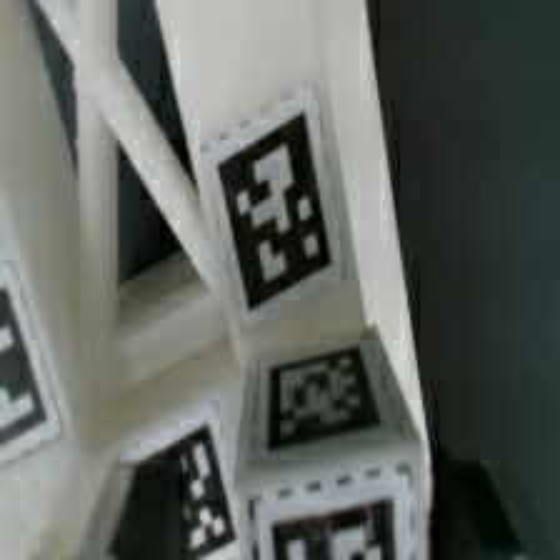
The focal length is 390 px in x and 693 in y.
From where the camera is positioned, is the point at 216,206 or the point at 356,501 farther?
the point at 216,206

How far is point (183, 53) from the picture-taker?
81 millimetres

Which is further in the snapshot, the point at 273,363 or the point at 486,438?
the point at 486,438

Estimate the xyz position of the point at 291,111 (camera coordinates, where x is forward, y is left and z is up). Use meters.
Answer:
(0.084, -0.001, 0.020)

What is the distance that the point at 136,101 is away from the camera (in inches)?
3.69

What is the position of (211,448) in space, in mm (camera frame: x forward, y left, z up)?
(97, 18, -24)

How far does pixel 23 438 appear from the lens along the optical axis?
0.309 ft

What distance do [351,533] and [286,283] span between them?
0.117 feet

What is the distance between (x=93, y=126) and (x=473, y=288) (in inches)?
6.19

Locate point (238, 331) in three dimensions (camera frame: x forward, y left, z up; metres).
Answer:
(0.092, 0.011, -0.007)

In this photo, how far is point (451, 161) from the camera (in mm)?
166

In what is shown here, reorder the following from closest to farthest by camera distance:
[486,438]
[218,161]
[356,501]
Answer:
[356,501] < [218,161] < [486,438]

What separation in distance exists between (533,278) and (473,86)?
0.06m

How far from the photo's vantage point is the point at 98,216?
0.10 metres

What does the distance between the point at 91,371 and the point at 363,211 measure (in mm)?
104

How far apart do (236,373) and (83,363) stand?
0.04 m

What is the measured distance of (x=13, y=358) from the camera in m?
0.09

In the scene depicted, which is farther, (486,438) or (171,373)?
(486,438)

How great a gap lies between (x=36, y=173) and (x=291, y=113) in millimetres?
60

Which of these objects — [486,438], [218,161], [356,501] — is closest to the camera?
[356,501]

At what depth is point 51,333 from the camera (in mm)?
92

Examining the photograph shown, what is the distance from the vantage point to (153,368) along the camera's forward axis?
0.331 ft

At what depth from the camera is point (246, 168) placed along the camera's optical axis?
0.281ft
